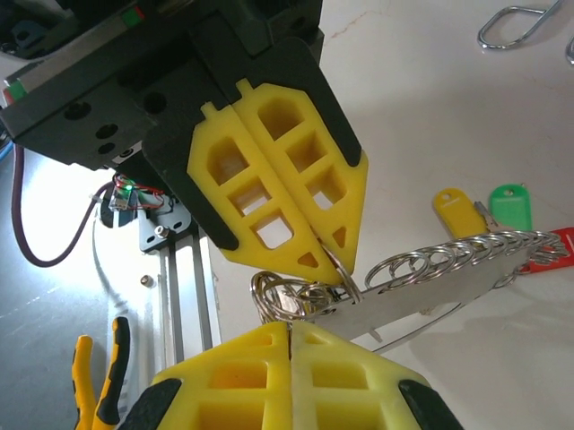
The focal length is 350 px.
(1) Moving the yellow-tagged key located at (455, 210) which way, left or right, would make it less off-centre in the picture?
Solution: left
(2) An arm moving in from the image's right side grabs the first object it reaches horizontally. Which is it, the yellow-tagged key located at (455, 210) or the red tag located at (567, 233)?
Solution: the red tag
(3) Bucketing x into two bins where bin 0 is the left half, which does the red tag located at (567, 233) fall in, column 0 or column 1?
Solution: column 1
